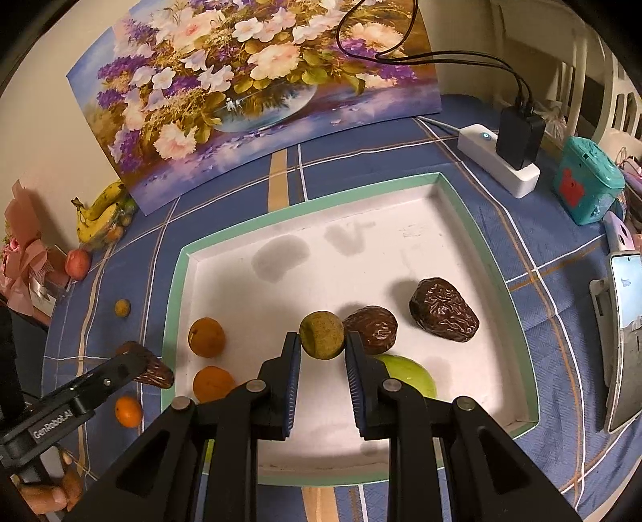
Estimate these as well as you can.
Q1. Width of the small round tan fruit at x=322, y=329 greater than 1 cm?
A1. yes

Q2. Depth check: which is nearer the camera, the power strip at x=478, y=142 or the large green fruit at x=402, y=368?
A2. the large green fruit

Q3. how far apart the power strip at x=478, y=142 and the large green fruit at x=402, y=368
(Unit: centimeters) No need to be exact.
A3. 28 cm

